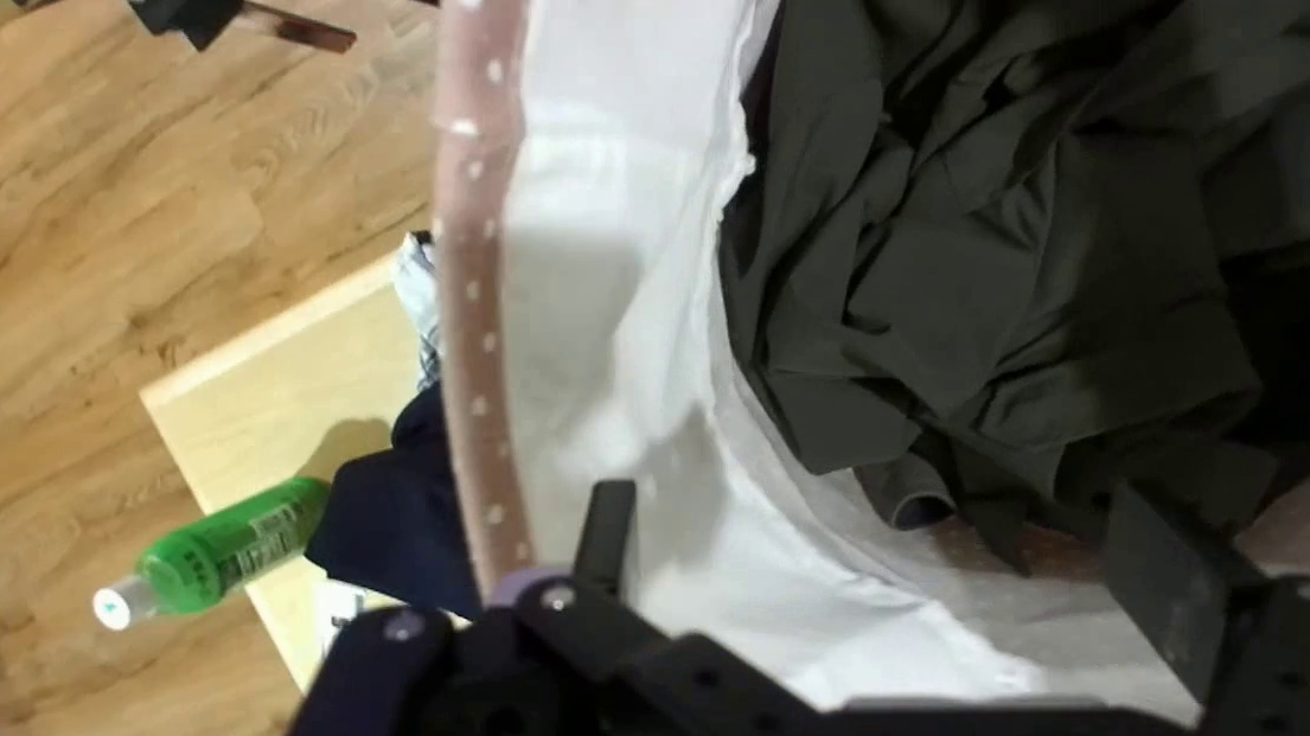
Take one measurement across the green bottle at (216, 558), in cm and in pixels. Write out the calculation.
Real span ≈ 6.1 cm
Endpoints: (196, 521), (234, 590)
Apparent span = √((234 - 196)² + (590 - 521)²) = 79 px
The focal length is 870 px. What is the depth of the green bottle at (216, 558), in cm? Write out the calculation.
Distance = focal length · real span / apparent span = 870 · 6.1 / 79 = 67.2 cm
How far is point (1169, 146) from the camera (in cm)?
39.5
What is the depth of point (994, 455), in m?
0.441
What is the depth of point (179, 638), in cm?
155.3
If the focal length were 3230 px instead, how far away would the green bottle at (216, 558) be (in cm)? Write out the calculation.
Distance = focal length · real span / apparent span = 3230 · 6.1 / 79 = 249.4 cm
